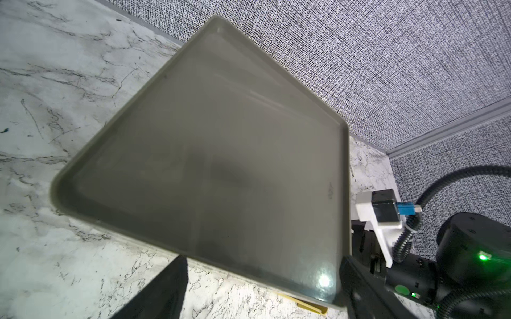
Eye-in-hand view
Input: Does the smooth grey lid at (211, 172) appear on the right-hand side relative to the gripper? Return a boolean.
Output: false
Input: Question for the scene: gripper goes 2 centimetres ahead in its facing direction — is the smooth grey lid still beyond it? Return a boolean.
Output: true
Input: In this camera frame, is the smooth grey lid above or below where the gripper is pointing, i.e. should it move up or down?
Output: up
